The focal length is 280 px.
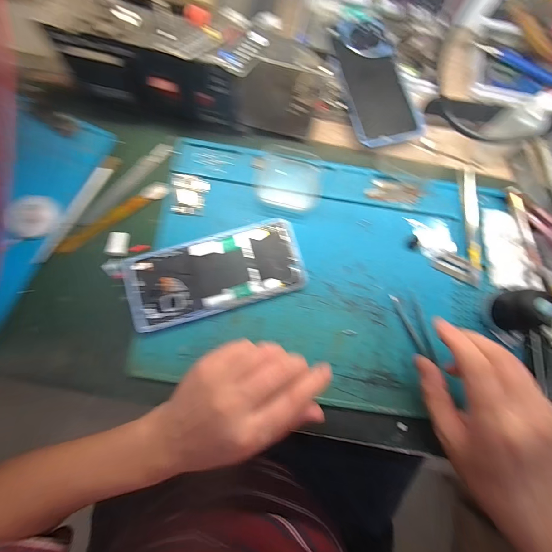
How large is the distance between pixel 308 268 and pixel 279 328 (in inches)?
2.65

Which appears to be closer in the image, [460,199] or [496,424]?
[496,424]

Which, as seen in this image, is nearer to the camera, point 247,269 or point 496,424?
point 496,424

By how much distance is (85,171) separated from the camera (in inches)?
11.58

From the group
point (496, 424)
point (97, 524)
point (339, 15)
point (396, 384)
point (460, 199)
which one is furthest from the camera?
point (97, 524)

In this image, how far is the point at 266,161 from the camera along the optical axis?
30.4 centimetres

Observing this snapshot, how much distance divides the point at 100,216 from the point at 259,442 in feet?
0.850

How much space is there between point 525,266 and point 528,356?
0.091m

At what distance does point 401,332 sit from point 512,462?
0.120 meters

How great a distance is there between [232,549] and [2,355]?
0.316 metres

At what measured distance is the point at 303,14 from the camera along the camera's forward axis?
0.339 m

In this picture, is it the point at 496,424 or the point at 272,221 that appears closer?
the point at 496,424

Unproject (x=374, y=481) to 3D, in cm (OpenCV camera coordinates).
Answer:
(16.5, 34.5, 47.8)

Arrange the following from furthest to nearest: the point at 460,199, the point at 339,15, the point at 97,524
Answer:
the point at 97,524, the point at 339,15, the point at 460,199

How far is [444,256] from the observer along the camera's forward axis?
30.0cm

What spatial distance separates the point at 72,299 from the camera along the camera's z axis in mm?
276

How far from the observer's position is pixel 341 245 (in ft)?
0.984

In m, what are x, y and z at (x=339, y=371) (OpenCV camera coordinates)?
(0.062, 0.092, 0.275)

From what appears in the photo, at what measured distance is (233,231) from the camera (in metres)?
0.286

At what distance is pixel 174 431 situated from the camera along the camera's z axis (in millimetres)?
218

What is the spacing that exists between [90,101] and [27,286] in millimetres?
201

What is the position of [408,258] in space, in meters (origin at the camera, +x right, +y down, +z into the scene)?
(0.139, -0.018, 0.298)

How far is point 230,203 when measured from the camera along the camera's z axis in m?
0.296
